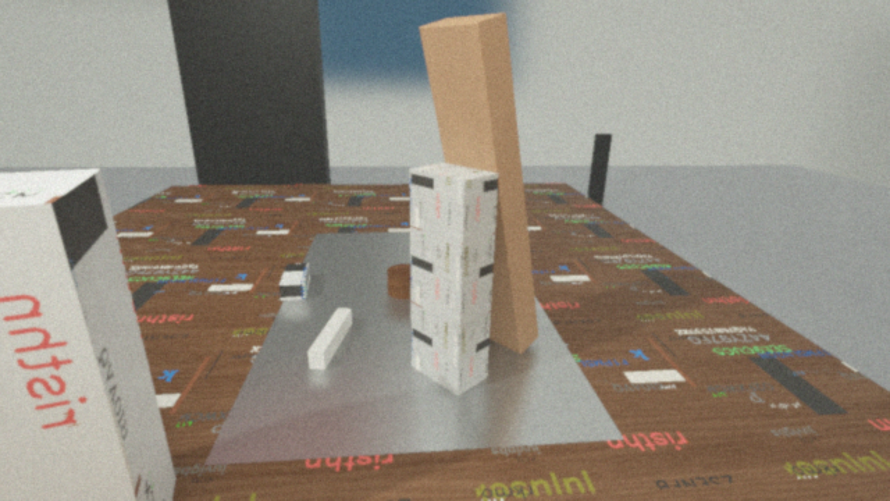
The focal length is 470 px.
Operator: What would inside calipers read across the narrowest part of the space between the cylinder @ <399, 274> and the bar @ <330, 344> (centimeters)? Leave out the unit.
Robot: 6.2
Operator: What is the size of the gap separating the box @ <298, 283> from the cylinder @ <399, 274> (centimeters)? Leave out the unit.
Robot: 8.2
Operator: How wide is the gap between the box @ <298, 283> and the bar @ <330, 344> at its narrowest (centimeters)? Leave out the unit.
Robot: 6.2
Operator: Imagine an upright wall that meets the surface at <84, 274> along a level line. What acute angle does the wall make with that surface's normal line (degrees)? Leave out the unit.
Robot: 90
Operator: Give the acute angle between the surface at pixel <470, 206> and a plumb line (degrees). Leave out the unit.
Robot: 0
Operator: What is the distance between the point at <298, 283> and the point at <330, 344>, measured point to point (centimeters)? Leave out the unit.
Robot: 11.6
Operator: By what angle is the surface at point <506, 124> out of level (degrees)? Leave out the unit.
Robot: 90
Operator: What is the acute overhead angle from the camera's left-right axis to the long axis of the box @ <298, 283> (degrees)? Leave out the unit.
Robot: 80
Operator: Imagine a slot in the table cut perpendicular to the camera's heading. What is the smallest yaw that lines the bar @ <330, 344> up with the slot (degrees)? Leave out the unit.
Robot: 84
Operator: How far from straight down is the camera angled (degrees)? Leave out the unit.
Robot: 69
